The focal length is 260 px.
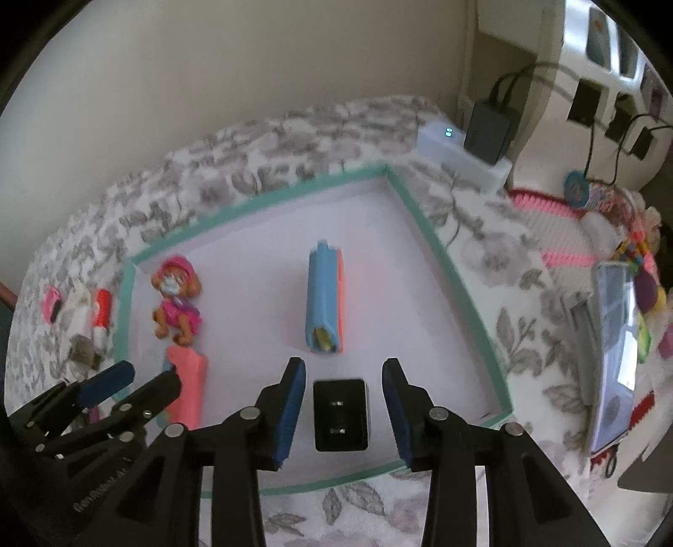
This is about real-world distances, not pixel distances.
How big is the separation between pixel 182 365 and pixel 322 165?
24.6 cm

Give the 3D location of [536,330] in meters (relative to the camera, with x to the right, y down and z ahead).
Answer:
(0.164, 0.028, 0.171)

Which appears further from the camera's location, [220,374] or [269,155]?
[269,155]

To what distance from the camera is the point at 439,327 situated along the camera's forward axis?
0.18 m

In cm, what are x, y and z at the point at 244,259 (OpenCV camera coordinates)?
(-8.8, -3.4, 22.2)

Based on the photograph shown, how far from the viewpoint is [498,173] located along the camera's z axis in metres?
0.22

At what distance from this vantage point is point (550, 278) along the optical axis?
192mm

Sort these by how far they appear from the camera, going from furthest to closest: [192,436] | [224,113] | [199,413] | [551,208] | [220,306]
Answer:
1. [224,113]
2. [551,208]
3. [220,306]
4. [199,413]
5. [192,436]

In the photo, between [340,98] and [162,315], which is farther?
[340,98]

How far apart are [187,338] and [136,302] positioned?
105 millimetres

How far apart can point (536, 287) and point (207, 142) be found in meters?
0.51

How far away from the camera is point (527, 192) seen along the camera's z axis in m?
0.24

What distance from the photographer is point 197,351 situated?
0.19 m

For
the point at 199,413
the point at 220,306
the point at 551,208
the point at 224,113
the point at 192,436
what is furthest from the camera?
the point at 224,113

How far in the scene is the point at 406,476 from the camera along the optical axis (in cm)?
14.1

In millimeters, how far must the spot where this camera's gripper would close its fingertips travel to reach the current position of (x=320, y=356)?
53

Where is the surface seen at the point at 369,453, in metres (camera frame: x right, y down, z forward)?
(0.019, 0.103, 0.148)

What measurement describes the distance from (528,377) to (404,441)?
152 millimetres

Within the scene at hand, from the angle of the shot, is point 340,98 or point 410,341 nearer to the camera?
point 410,341

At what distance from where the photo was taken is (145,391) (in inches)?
4.17

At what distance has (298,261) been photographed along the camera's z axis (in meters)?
0.21

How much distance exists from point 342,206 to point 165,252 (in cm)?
19.0

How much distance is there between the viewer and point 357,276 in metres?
0.20

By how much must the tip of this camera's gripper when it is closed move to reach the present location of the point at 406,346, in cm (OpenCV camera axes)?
(4.5, -0.1, 4.8)

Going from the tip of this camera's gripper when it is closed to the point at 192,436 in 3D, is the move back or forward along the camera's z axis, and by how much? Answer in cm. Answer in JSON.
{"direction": "back", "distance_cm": 6.3}

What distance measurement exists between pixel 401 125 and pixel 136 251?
1.309 ft

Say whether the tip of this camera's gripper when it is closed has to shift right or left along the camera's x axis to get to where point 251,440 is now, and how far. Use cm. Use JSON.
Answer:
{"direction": "left", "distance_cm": 2.9}
